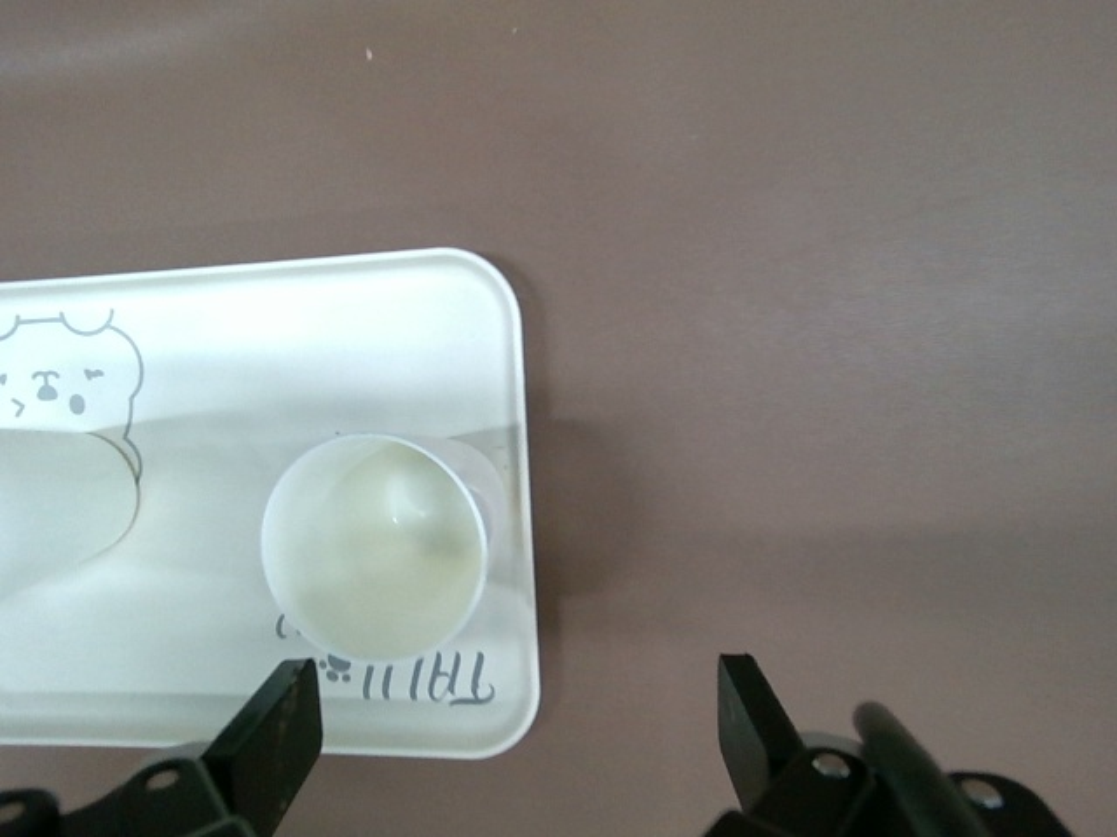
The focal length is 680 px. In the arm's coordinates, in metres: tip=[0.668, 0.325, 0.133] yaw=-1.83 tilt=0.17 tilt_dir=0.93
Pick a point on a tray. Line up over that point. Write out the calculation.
Tray: pixel (234, 367)
Going straight down, the gripper lands at: (583, 541)
Error right in the image ≈ -0.160 m
Error up in the image ≈ 0.080 m
Image right, in the arm's axes = (cos(yaw), sin(yaw)) = (cos(-1.83), sin(-1.83)) = (-0.256, -0.967)
Image up, in the arm's axes = (-sin(yaw), cos(yaw)) = (0.967, -0.256)
Move = error right * image right + error up * image up = -0.160 * (-0.256, -0.967) + 0.080 * (0.967, -0.256) = (0.118, 0.134) m
Goal = tip + move = (0.668, 0.325) + (0.118, 0.134) = (0.786, 0.459) m
Distance to move = sqrt(0.118^2 + 0.134^2) = 0.179 m
Already lined up (within 0.02 m)? 0.179 >= 0.02, so no
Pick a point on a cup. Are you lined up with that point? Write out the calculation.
Cup: pixel (381, 523)
Going straight down, the gripper lands at: (583, 541)
Error right in the image ≈ -0.091 m
Error up in the image ≈ 0.007 m
Image right, in the arm's axes = (cos(yaw), sin(yaw)) = (cos(-1.83), sin(-1.83)) = (-0.256, -0.967)
Image up, in the arm's axes = (-sin(yaw), cos(yaw)) = (0.967, -0.256)
Move = error right * image right + error up * image up = -0.091 * (-0.256, -0.967) + 0.007 * (0.967, -0.256) = (0.030, 0.086) m
Goal = tip + move = (0.668, 0.325) + (0.030, 0.086) = (0.698, 0.411) m
Distance to move = sqrt(0.030^2 + 0.086^2) = 0.091 m
Lined up (within 0.02 m)? 0.091 >= 0.02, so no
